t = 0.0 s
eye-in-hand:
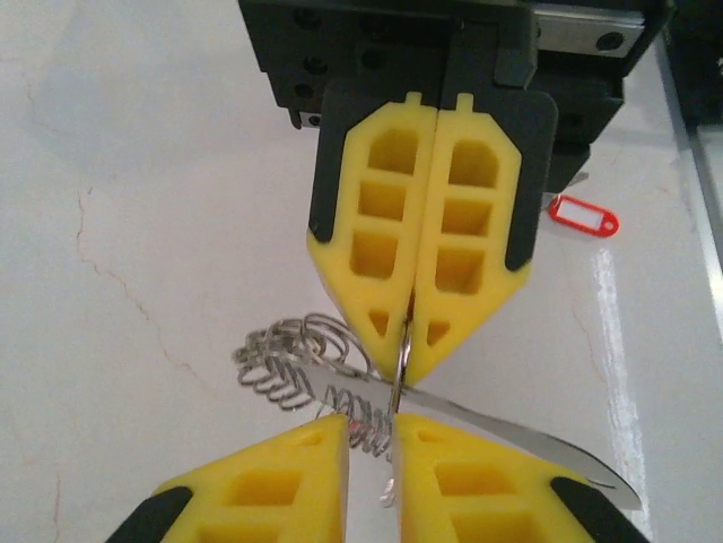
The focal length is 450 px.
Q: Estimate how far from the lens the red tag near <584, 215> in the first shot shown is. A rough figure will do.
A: 31 cm.
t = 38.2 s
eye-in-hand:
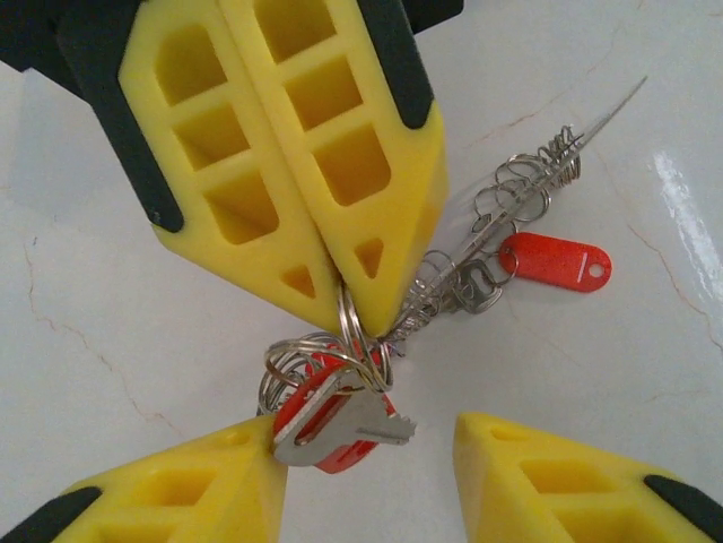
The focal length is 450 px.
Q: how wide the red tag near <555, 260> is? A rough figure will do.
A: 2 cm.
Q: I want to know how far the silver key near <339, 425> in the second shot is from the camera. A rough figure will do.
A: 8 cm.
